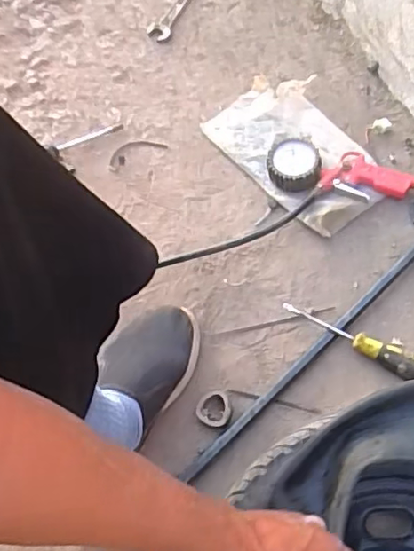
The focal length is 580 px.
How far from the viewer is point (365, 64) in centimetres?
88.9

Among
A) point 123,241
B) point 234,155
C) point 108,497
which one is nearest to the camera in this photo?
point 108,497

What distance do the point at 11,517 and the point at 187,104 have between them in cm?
69.1

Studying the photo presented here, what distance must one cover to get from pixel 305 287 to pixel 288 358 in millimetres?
98

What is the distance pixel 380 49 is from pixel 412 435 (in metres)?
0.638

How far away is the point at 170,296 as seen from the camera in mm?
762

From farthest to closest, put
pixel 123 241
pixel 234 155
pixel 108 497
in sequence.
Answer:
pixel 234 155 → pixel 123 241 → pixel 108 497

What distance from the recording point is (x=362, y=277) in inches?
28.54

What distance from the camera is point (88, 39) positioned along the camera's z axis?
100.5cm

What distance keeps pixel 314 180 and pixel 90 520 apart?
1.796ft

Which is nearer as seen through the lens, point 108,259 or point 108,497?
point 108,497

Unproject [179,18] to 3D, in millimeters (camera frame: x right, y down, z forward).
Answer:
(-37, -412, 990)

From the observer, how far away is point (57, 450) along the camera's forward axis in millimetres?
339

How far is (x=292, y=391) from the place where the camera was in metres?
0.679

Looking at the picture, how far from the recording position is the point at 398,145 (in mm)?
813

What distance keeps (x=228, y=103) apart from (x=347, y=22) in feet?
0.817

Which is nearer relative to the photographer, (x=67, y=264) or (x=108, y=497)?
(x=108, y=497)

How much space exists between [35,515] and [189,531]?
0.099 m

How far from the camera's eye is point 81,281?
52.4cm

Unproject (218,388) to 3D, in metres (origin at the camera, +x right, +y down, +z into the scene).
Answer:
(0.017, 0.137, 0.694)

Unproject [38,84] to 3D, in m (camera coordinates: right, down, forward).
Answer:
(-0.248, -0.288, 0.971)

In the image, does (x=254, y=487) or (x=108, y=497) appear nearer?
(x=108, y=497)

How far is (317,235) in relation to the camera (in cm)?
76.3
